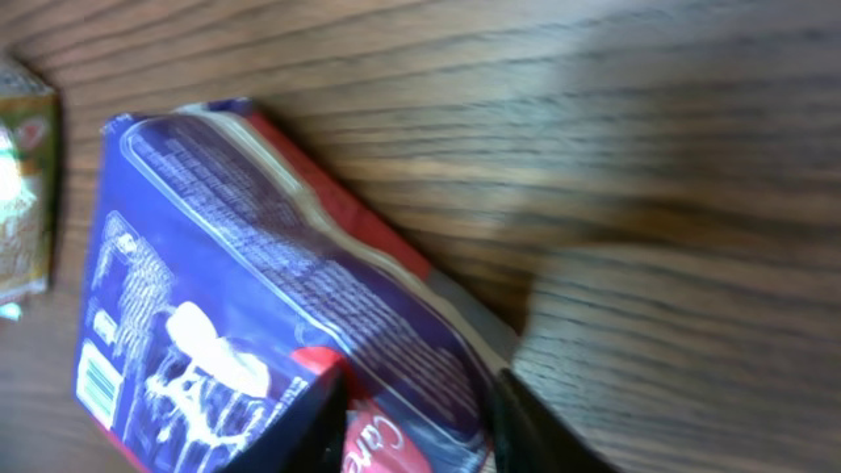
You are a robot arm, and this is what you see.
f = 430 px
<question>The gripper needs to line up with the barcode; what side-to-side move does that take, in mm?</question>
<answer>99 to the left</answer>
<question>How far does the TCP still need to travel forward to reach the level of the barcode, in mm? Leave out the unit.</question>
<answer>28</answer>
